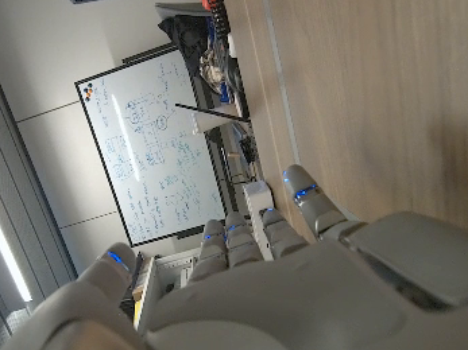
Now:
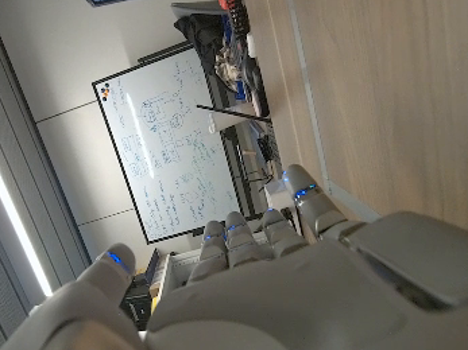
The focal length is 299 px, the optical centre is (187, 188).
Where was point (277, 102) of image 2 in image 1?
[256, 106]
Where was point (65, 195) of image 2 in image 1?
[46, 197]
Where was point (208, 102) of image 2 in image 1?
[192, 104]
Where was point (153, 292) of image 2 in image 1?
[136, 296]
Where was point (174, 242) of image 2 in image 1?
[158, 245]
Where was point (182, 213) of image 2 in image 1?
[167, 215]
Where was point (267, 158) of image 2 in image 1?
[250, 160]
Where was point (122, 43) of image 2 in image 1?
[105, 43]
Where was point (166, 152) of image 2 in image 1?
[151, 154]
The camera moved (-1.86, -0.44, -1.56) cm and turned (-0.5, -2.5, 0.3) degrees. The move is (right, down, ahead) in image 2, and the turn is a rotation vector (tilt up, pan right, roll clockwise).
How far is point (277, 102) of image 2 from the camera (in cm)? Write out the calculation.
Match in image 1: (256, 106)
Lens distortion: small, but non-square pixels can throw off triangulation
Depth by eye: about 51.1 cm
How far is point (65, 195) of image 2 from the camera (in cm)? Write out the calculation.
Match in image 1: (46, 197)
Lens distortion: small
Without the rotation = (46, 197) rotated by (0.5, 2.5, -0.3) degrees = (62, 195)
Shift in x = 62 - 65 = -3 px, too small to triangulate
Depth by eye: about 259.2 cm
